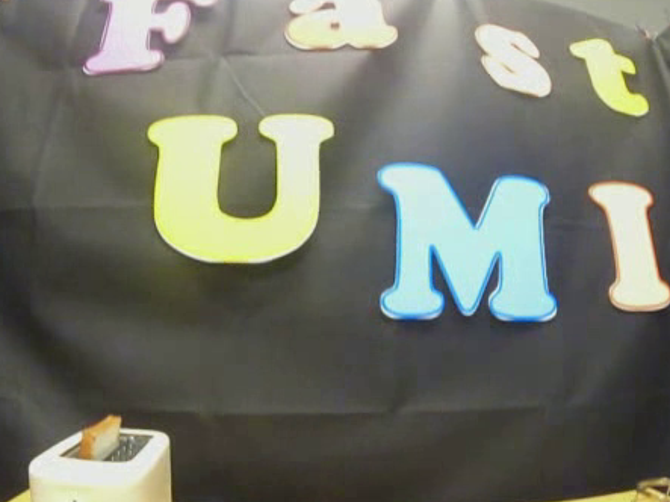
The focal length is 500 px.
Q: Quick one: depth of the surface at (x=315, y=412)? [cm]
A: 71.4 cm
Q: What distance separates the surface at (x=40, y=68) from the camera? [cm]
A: 83.9 cm
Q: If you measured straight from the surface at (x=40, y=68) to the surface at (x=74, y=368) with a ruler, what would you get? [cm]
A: 71.3 cm
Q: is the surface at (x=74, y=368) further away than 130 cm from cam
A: No
